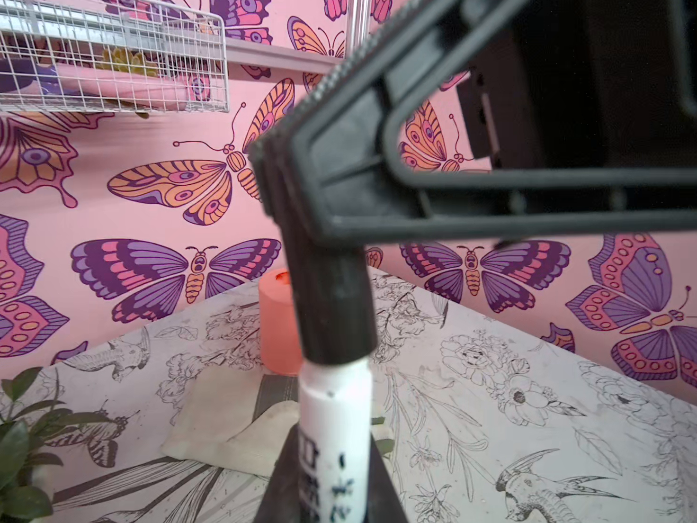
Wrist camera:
How much is the distance from the surface at 442,271 to the surface at 130,70? Spell it out.

Twenty-five inches

How much is the distance from the surface at 52,272 to the surface at 275,55? Spell it out.

Eighteen inches

How much is the distance from the surface at 492,417 to the surface at 500,339? Spell it out.

Seven inches

Would you say the surface at 442,271 is behind the surface at 130,70, depth-wise, from the camera's view? (Y/N)

Y

Is the surface at 489,408 more remote from the camera than the surface at 275,55? (Y/N)

N

How far away from the viewer does the surface at 52,272 sit? Spell it out.

Sixteen inches

